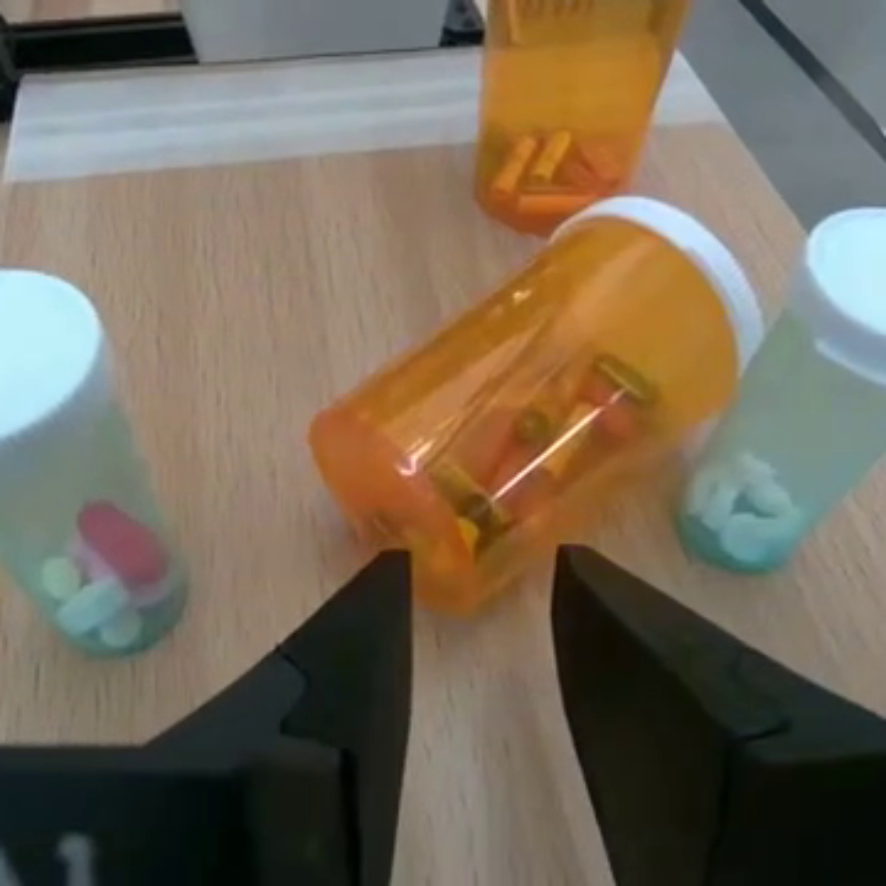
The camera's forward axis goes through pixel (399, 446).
Prompt: Report x, y, z in mm for the orange bottle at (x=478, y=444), relative to the camera, with axes x right, y down, z forward.
Response: (11, 0, 123)

